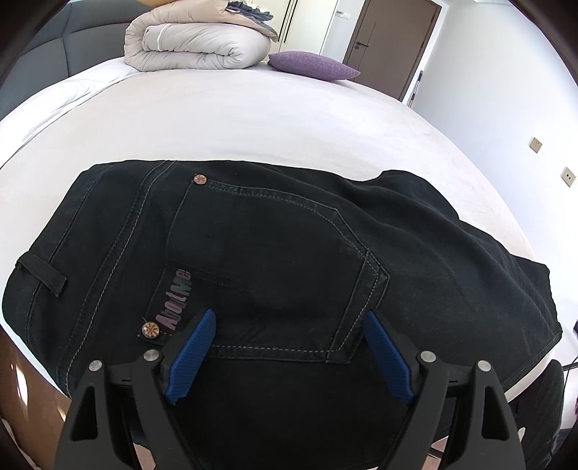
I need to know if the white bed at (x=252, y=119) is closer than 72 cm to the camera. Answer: yes
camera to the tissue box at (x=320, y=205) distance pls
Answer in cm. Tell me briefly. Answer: I don't see any tissue box in this image.
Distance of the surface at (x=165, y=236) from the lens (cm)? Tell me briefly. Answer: Roughly 13 cm.
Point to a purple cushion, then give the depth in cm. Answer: (x=314, y=65), 74 cm
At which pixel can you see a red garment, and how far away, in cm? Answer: I don't see any red garment in this image.
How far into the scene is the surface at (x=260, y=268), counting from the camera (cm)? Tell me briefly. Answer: Around 13 cm.
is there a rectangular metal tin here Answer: no
